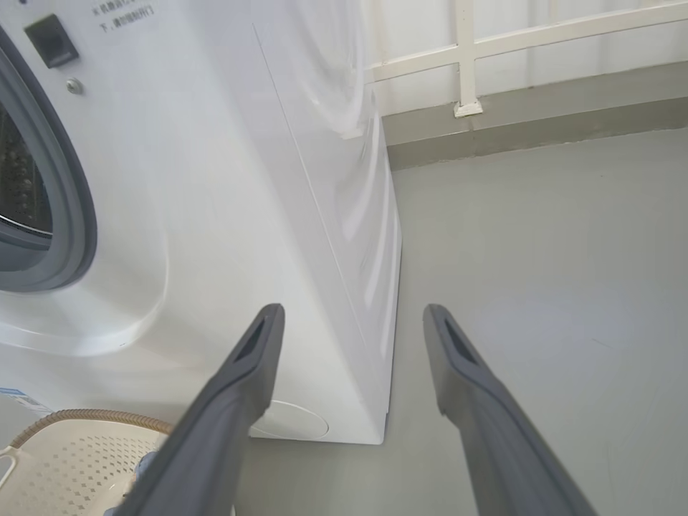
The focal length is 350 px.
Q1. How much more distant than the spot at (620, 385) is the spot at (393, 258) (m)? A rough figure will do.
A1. About 0.18 m

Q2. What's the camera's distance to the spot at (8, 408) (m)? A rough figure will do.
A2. About 0.60 m

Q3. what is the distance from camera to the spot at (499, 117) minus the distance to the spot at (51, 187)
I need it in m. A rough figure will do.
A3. About 0.59 m

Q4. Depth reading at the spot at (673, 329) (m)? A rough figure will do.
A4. About 0.42 m

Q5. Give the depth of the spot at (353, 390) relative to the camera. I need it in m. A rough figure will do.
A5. About 0.31 m

